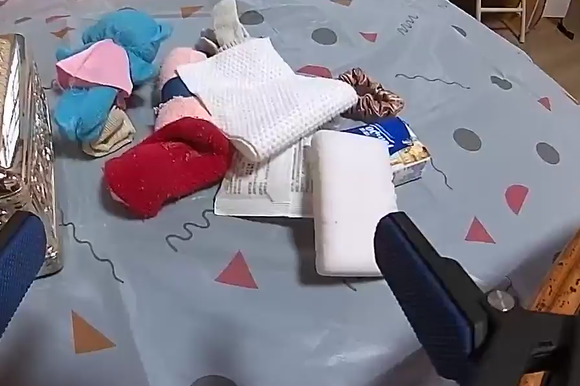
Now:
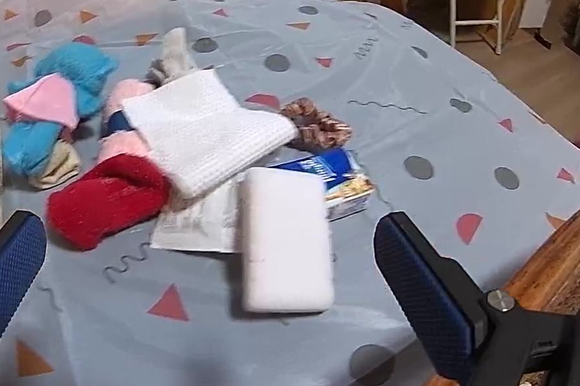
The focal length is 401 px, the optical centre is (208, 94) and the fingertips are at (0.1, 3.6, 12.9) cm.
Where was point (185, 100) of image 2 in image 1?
[242, 67]
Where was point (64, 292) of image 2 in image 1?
[124, 262]
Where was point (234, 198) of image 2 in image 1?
[301, 162]
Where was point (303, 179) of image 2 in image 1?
[368, 143]
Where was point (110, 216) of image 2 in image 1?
[172, 182]
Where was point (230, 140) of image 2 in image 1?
[293, 105]
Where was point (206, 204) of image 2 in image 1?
[271, 169]
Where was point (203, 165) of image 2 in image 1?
[268, 129]
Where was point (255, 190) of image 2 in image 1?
[324, 153]
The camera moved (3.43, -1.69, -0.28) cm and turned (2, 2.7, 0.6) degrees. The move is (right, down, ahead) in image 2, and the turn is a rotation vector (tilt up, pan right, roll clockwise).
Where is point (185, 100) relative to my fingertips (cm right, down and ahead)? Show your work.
In image 1: (242, 67)
Lens distortion: small
With the camera's turn undone = (242, 67) rotated by (-2, -2.7, -0.6) degrees = (223, 81)
Disparity in x = 223 − 185 = 38 px
Pixels from centre = 223 − 208 = 15 px
Depth = (focal length × move right − pixels from centre × move ahead) ÷ disparity = (401 × 3.43 − 15 × (-0.28)) ÷ 38 = (1375.43 − (-4.2)) ÷ 38 = 1379.63 ÷ 38 = 36.3 cm
Right of the camera = (x − centre x) × depth ÷ focal length = (185 − 208) × 36.3 ÷ 401 = -2.1 cm
Down from the camera = (y − centre y) × depth ÷ focal length = (100 − 94) × 36.3 ÷ 401 = 0.5 cm
From the fingertips = (right, down, depth) − fingertips = (-2.1, 0.5, 36.3) − (0.1, 3.6, 12.9) = (-2.2, -3.1, 23.4) cm
Is that point where the fingertips would close? no
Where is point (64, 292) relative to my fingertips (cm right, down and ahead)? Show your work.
In image 1: (124, 262)
Lens distortion: too large to triangulate
Depth ≈ 24.5 cm
Right of the camera ≈ -10.2 cm
Down from the camera ≈ 14.0 cm
From the fingertips = (right, down, depth) − fingertips = (-10.2, 14.0, 24.5) − (0.1, 3.6, 12.9) = (-10.3, 10.4, 11.6) cm
Is that point where the fingertips would close? no
